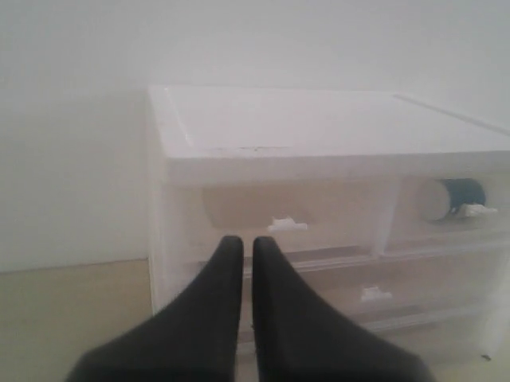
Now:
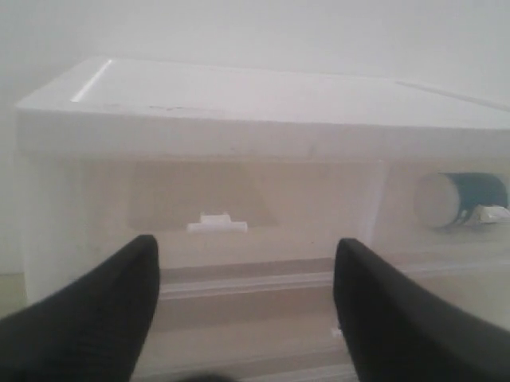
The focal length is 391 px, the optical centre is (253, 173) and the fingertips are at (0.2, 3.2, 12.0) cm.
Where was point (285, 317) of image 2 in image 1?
[327, 289]
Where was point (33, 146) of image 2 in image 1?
[177, 181]
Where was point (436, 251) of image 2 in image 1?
[433, 238]
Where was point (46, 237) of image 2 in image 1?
[172, 237]
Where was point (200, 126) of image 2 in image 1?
[279, 162]
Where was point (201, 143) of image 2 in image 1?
[279, 173]
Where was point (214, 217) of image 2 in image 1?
[282, 221]
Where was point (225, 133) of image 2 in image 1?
[294, 165]
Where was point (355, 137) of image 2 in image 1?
[379, 162]
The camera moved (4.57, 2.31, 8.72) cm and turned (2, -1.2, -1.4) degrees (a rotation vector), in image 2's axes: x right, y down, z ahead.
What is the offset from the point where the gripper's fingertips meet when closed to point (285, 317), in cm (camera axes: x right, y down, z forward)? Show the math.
Same point in image 1: (327, 289)
Lens distortion: small
Corrected for the turn = (327, 289) rotated by (-2, 1.2, 1.4) degrees = (333, 306)
Shift in x = 333 - 285 = 48 px
Pixels from centre = 333 - 253 = 80 px
Depth = (focal length × move right - pixels from centre × move ahead) / shift = (391 × 4.57 - 80 × 8.72) / 48 = (1786.87 - 697.6) / 48 = 1089.27 / 48 = 22.7 cm
Right of the camera = (x - centre x) × depth / focal length = (285 - 253) × 22.7 / 391 = 1.9 cm
Down from the camera = (y - centre y) × depth / focal length = (317 - 173) × 22.7 / 391 = 8.4 cm
From the fingertips = (right, down, depth) - fingertips = (1.9, 8.4, 22.7) - (0.2, 3.2, 12.0) = (1.7, 5.2, 10.7) cm
Is that point where the fingertips would close? no
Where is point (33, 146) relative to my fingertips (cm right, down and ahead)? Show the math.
Same point in image 1: (177, 181)
Lens distortion: small
Corrected for the turn = (177, 181) rotated by (-2, 1.2, 1.4) degrees = (185, 193)
Shift in x = 185 - 33 = 152 px
Pixels from centre = 185 - 253 = -68 px
Depth = (focal length × move right - pixels from centre × move ahead) / shift = (391 × 4.57 - (-68) × 8.72) / 152 = (1786.87 - (-592.96)) / 152 = 2379.83 / 152 = 15.7 cm
Right of the camera = (x - centre x) × depth / focal length = (33 - 253) × 15.7 / 391 = -8.8 cm
Down from the camera = (y - centre y) × depth / focal length = (146 - 173) × 15.7 / 391 = -1.1 cm
From the fingertips = (right, down, depth) - fingertips = (-8.8, -1.1, 15.7) - (0.2, 3.2, 12.0) = (-9.0, -4.3, 3.7) cm
Is that point where the fingertips would close? no
